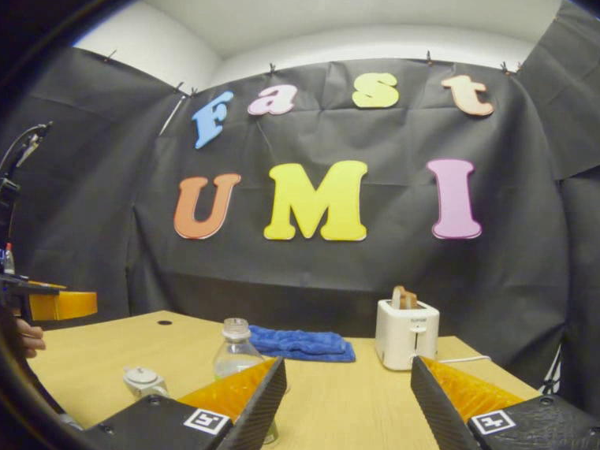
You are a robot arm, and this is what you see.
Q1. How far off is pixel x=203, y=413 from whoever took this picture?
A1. Around 66 mm.

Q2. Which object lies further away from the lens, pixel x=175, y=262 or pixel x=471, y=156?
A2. Pixel x=175, y=262.

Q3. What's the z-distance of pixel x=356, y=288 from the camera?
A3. Around 761 mm.

